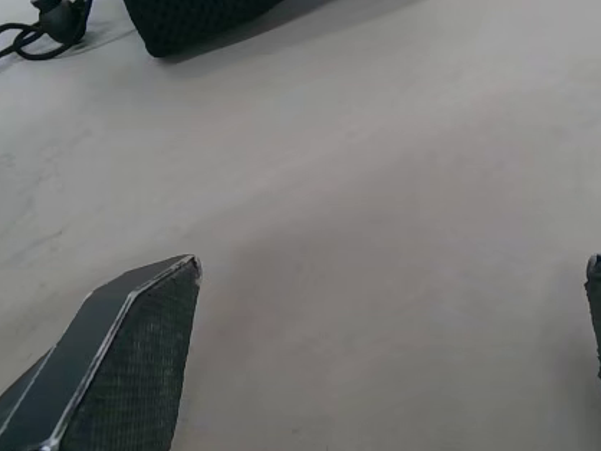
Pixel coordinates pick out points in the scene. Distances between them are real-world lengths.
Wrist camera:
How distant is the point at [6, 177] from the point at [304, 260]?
Roughly 8.7 centimeters.
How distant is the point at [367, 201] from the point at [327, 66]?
Roughly 6.5 centimeters.
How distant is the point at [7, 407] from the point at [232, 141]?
Roughly 10.2 centimeters.
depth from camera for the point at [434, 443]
I'd estimate 9.2 centimeters.
